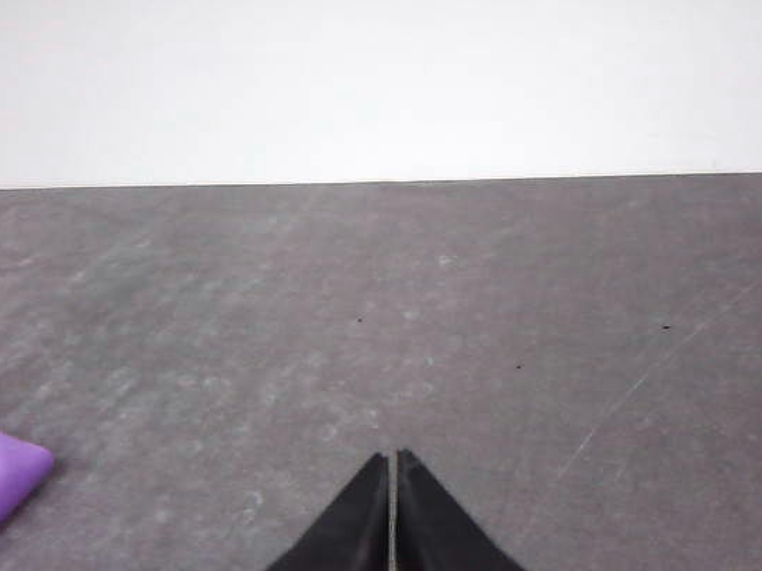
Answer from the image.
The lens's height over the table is twenty-seven centimetres.
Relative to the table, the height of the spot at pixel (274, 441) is zero centimetres.
